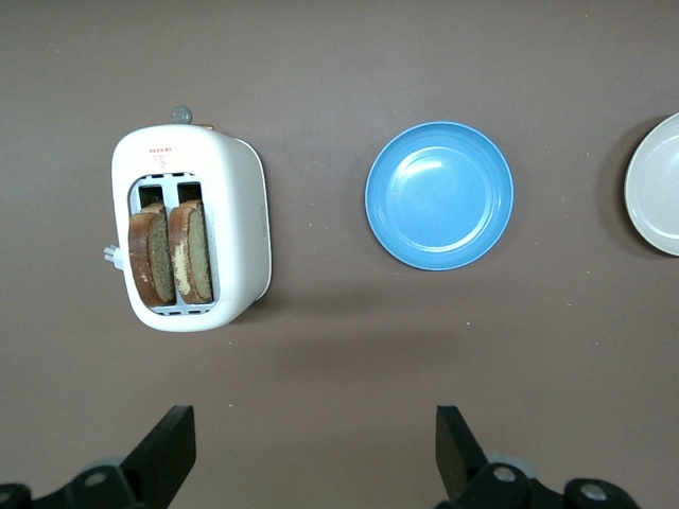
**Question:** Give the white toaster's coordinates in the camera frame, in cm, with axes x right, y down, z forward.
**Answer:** (-16.8, -9.6, 41.2)

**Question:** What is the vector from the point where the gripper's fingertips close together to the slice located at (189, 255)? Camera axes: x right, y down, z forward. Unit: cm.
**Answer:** (-13.5, -6.6, 22.3)

